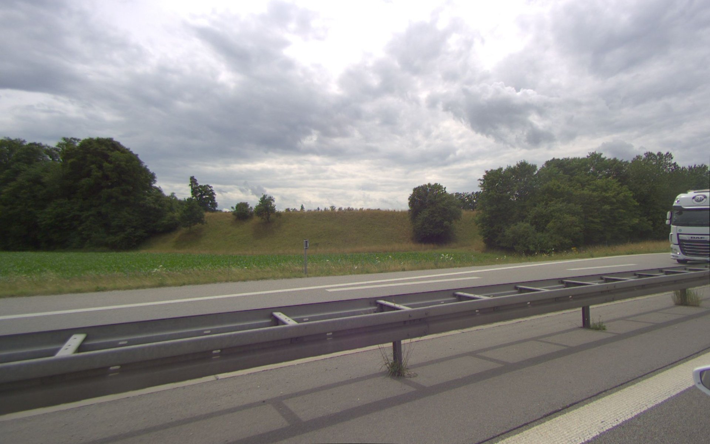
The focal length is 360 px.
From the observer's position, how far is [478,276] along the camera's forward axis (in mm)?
12445

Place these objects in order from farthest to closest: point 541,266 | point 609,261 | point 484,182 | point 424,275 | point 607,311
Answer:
point 484,182 > point 609,261 > point 541,266 > point 424,275 > point 607,311

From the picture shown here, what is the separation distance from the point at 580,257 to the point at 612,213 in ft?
147

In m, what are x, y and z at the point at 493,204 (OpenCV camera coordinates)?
(22.91, -3.27, 61.38)

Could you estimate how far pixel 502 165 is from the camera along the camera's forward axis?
65715mm

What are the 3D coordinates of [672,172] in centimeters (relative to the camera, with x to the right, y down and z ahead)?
(5706, -908, 6603)

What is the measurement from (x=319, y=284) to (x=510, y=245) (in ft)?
187

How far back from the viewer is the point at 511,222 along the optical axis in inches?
2262

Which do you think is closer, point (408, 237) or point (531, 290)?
point (531, 290)

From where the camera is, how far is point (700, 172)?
2974 inches

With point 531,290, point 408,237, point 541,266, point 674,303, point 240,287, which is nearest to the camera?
point 531,290

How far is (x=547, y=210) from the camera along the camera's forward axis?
56.4 metres

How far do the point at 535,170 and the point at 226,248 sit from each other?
63.9 meters

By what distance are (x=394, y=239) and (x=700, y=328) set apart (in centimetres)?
7128

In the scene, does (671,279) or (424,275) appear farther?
(424,275)

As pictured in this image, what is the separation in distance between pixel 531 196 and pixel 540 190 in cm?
515

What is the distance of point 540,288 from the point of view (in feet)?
17.4

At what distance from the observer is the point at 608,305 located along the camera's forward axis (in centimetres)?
811

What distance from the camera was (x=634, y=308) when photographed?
745cm

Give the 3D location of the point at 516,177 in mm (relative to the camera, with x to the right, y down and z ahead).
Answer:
(28726, -8298, 66079)

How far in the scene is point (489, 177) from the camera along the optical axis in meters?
63.5

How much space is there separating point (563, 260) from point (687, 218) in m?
8.27

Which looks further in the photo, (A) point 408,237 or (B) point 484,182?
(A) point 408,237
